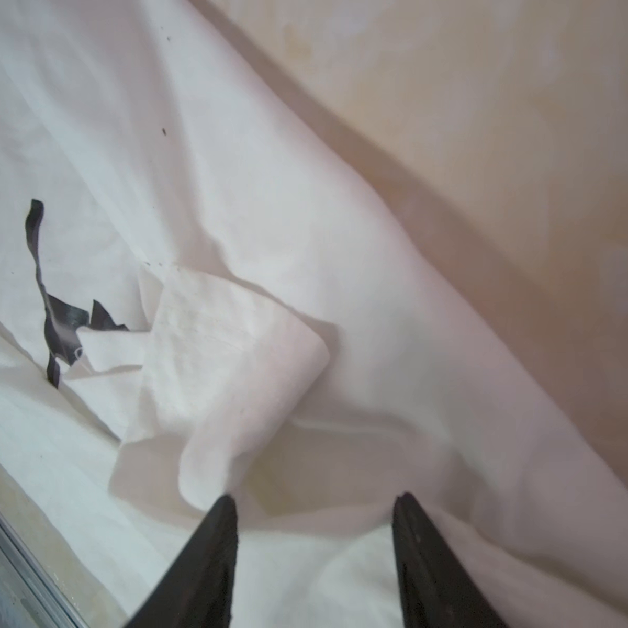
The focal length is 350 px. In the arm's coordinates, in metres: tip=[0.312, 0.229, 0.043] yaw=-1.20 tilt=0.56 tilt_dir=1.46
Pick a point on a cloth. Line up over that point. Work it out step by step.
Cloth: at (198, 181)
Going straight down, the gripper lands at: (352, 449)
Error right in the picture ≈ -0.051 m
Error up in the picture ≈ 0.083 m
Picture right, in the arm's axes = (cos(yaw), sin(yaw)) = (cos(-1.20), sin(-1.20)) = (0.362, -0.932)
Picture up, in the arm's axes = (-sin(yaw), cos(yaw)) = (0.932, 0.362)
Move = error right * picture right + error up * picture up = -0.051 * (0.362, -0.932) + 0.083 * (0.932, 0.362) = (0.059, 0.078) m
Goal = tip + move = (0.312, 0.229) + (0.059, 0.078) = (0.371, 0.307) m
Length of the move = sqrt(0.059^2 + 0.078^2) = 0.098 m
Already lined up (within 0.02 m)? 0.098 >= 0.02, so no
